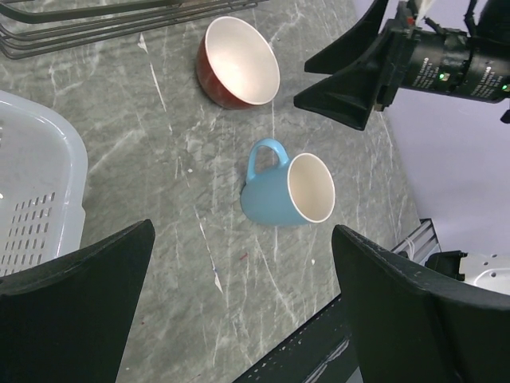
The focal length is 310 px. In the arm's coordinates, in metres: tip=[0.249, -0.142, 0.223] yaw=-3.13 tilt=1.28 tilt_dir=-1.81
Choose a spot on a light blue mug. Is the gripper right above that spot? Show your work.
Light blue mug: at (280, 205)
Spot straight below the gripper: (112, 260)
Offset right in the picture ≈ 0.150 m
Offset up in the picture ≈ 0.066 m
Picture right, in the arm's axes = (cos(yaw), sin(yaw)) = (cos(-3.13), sin(-3.13)) = (-1.000, -0.012)
Picture up, in the arm's axes = (-sin(yaw), cos(yaw)) = (0.012, -1.000)
Move = offset right · picture right + offset up · picture up = 0.150 · (-1.000, -0.012) + 0.066 · (0.012, -1.000) = (-0.149, -0.068) m
Goal = tip + move = (0.249, -0.142) + (-0.149, -0.068) = (0.100, -0.210) m
Distance to move = √((-0.149)² + (-0.068)²) = 0.164 m
Lined up (within 0.02 m)? 0.164 ≥ 0.02, so no
